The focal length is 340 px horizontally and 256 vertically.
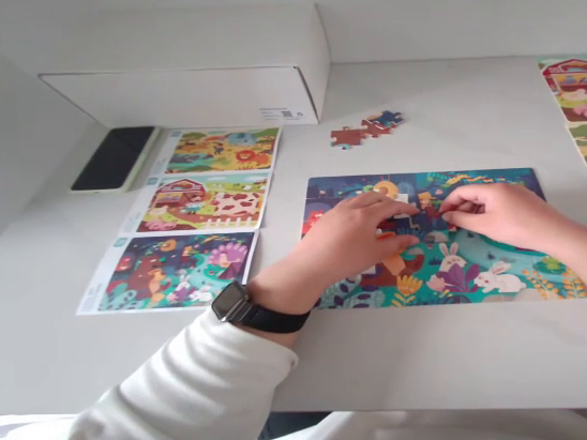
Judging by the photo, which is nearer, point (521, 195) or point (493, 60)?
point (521, 195)

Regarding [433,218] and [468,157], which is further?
[468,157]

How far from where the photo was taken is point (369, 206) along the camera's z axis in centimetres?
34.3

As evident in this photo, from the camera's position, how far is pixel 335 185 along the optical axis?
1.523ft

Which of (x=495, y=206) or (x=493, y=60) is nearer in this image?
(x=495, y=206)

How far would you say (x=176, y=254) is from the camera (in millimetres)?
471

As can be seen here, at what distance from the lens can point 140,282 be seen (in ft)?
1.52

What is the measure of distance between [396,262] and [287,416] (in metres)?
0.31

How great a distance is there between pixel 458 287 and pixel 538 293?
0.08 metres

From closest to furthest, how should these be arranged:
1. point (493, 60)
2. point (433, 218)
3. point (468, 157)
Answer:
point (433, 218) → point (468, 157) → point (493, 60)

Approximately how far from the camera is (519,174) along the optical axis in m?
0.39

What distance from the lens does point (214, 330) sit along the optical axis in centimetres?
30.8

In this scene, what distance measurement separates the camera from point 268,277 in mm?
319

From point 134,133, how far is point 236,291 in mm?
456

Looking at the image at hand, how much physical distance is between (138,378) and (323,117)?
480 mm

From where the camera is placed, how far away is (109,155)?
0.62m

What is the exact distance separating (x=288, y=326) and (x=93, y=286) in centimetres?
27.4

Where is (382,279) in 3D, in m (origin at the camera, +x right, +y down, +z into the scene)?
(0.098, 0.089, 0.368)

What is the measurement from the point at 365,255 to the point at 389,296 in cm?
8.1

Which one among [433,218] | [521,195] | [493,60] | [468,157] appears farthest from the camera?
[493,60]

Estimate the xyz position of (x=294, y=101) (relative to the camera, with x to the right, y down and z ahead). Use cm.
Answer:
(0.4, -23.8, 52.4)

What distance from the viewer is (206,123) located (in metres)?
0.61

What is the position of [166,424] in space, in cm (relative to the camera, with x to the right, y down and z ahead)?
(-8.4, 19.1, 28.3)
